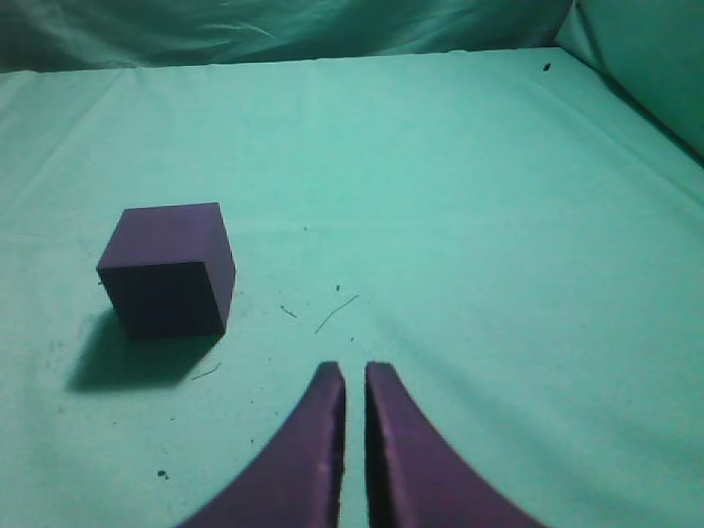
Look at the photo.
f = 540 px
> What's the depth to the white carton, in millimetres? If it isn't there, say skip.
skip
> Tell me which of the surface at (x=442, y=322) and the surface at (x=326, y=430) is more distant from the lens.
I think the surface at (x=442, y=322).
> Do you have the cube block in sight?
yep
